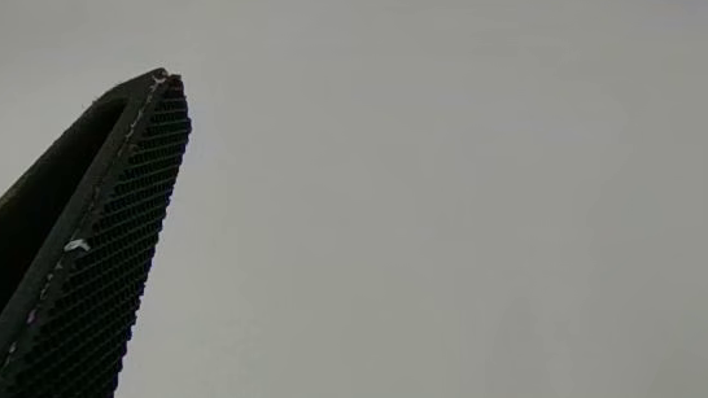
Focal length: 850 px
Could you estimate how far the point at (537, 39) is from the camera?
1: 399 mm 2: 748 mm
-> 1
Estimate depth: the point at (202, 70).
1: 407 mm 2: 129 mm 3: 229 mm 4: 73 mm
-> 1
Need depth of the point at (385, 112) from the camera.
1: 681 mm 2: 367 mm
-> 2
Could you tell me how far apart the point at (493, 239) and the point at (95, 351) really are?
1: 221 mm 2: 335 mm 3: 507 mm 4: 769 mm
-> 1
So how far away from us is the point at (493, 239) in this picture?
1: 303 mm 2: 520 mm
-> 1
How far away from the viewer does the point at (25, 226) sit?
1: 173 mm 2: 307 mm 3: 56 mm 4: 98 mm
-> 4
Find the real distance, not the image one, between the point at (25, 226) and the point at (427, 287).
1: 67 mm 2: 38 mm 3: 116 mm 4: 203 mm
-> 4
What's the camera's distance to the point at (427, 287)?
1: 1348 mm 2: 625 mm 3: 290 mm
-> 3
